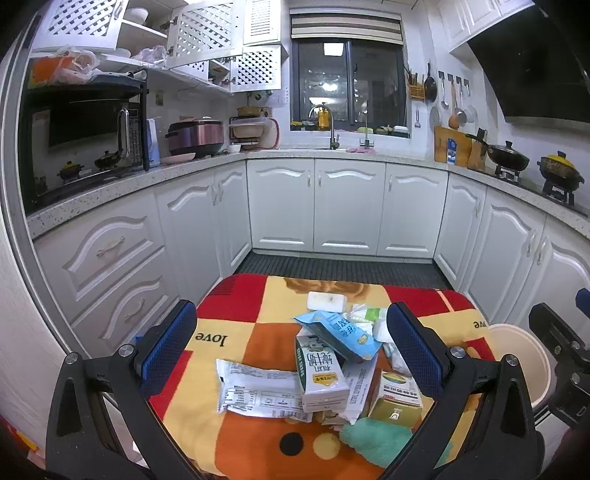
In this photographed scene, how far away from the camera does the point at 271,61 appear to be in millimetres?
1315

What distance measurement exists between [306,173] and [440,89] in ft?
4.342

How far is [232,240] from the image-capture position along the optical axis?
1.323 meters

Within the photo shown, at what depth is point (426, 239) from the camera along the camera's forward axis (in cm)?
143.5

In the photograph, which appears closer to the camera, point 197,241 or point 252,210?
point 197,241

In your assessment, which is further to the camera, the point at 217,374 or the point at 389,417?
the point at 217,374

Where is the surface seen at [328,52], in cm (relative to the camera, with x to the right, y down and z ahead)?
(33.9, -177.1, 157.5)

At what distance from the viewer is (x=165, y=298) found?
714 mm

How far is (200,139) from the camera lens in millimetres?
1064

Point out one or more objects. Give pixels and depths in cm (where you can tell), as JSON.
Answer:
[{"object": "flat white wrapper", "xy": [258, 391], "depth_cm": 23.1}, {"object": "green-and-gold box", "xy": [396, 397], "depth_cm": 16.8}, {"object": "blue snack bag", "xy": [339, 332], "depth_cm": 27.8}, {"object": "milk carton", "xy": [320, 373], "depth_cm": 22.1}, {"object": "white bin", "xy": [533, 362]}, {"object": "checked cloth", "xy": [258, 332], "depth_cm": 35.9}]

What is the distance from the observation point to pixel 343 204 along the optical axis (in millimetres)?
1446

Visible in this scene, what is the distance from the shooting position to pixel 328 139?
1.766 m

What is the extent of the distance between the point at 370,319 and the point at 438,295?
212mm

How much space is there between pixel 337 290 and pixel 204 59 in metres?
1.072

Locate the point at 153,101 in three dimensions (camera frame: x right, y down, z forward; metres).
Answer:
(-0.819, -0.829, 0.970)

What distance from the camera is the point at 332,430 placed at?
196 millimetres

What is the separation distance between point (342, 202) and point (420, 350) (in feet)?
4.696

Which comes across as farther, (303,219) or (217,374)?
(303,219)
